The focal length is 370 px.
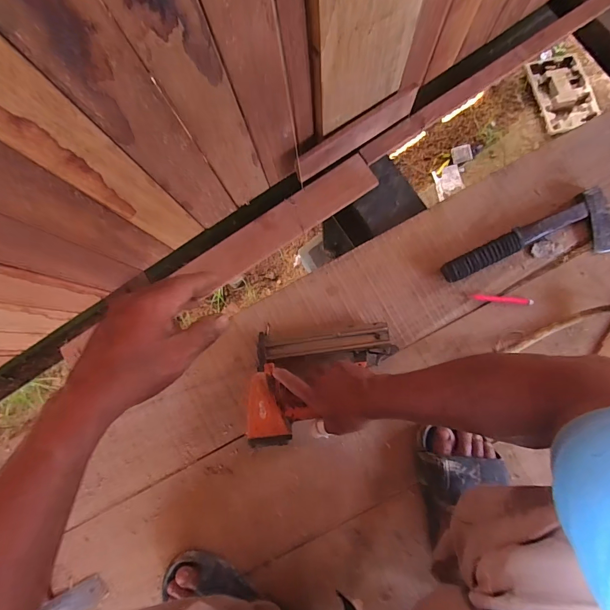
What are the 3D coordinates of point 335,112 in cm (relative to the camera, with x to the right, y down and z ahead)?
(4.4, -27.3, 53.5)

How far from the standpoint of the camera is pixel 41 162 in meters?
0.346

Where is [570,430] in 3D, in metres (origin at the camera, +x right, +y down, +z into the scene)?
(0.163, 0.077, 0.232)

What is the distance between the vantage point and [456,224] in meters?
0.638

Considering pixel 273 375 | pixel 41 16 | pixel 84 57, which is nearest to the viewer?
pixel 41 16

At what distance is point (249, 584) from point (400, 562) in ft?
0.771

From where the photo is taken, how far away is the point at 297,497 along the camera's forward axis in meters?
0.594

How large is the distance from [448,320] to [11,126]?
587 mm

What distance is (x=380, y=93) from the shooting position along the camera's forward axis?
0.561m

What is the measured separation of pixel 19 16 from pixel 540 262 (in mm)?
684

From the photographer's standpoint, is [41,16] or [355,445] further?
[355,445]

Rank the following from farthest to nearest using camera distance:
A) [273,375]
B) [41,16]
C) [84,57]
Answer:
[273,375]
[84,57]
[41,16]

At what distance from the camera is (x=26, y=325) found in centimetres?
59.5

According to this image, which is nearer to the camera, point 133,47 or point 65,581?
point 133,47

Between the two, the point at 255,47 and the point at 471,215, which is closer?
the point at 255,47

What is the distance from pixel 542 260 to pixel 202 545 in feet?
2.334

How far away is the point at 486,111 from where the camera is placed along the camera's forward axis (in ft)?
4.982

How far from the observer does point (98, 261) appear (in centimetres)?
55.4

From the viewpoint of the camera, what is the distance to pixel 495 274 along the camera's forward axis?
61.3 cm

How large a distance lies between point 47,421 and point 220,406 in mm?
377

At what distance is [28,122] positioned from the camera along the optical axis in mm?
306

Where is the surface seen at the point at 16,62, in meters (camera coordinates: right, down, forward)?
(-0.204, -0.171, 0.263)

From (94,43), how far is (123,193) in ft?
0.609
